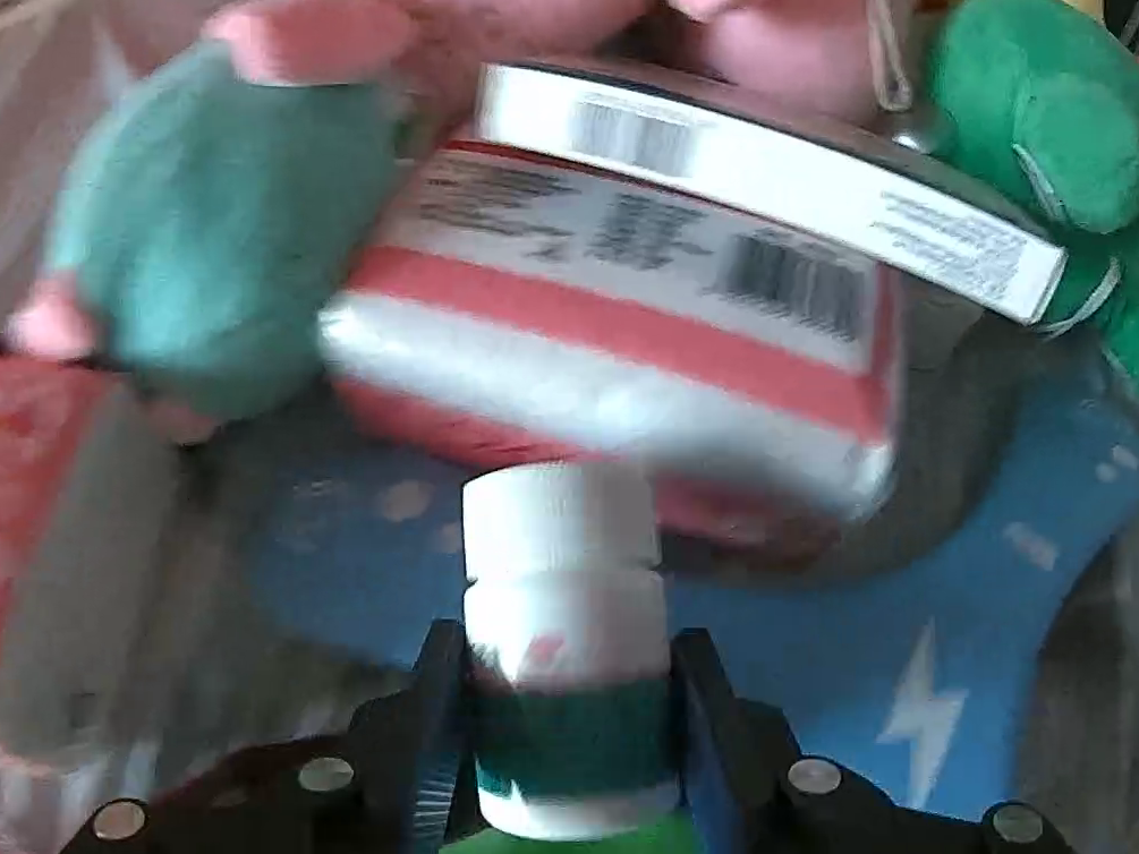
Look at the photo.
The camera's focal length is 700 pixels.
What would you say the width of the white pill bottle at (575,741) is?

About 1.2 inches.

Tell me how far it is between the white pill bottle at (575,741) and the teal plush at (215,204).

About 4.6 inches.

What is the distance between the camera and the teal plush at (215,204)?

About 4.7 inches.

